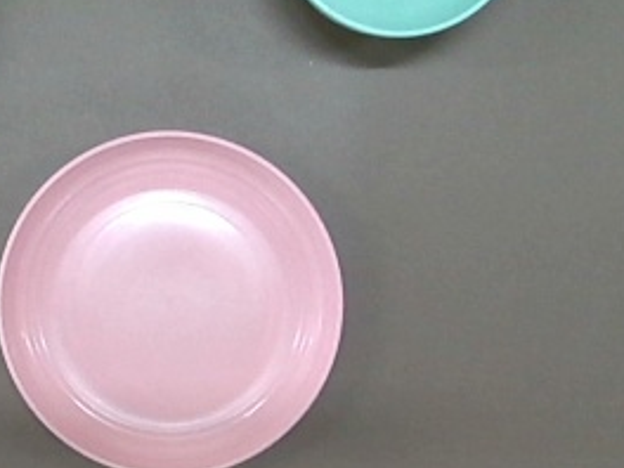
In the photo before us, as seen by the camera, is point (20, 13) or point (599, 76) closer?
point (20, 13)

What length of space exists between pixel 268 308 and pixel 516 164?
6.56 inches

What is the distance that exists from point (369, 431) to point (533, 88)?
21.9 centimetres

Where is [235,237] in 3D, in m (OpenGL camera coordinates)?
(-0.045, -0.003, -0.534)

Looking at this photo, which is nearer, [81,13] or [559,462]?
[81,13]

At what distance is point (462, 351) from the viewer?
0.563m

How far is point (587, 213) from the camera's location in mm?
574

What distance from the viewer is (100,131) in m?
0.530

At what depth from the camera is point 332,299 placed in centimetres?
52.6

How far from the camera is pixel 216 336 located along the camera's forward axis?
0.534 metres

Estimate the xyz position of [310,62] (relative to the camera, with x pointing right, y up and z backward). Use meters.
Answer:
(-0.003, 0.096, -0.549)

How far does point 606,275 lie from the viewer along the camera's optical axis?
0.577 meters

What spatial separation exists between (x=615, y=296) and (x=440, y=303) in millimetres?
104

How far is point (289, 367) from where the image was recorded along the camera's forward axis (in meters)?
0.531

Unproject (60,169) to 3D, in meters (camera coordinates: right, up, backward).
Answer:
(-0.146, 0.038, -0.526)

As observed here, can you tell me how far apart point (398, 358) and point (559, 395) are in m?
0.101

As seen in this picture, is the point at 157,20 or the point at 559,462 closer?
the point at 157,20

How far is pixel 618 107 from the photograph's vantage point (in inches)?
22.71

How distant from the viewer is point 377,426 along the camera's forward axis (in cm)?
55.6

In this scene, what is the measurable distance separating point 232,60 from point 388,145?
10.2 cm

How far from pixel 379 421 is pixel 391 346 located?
0.152ft
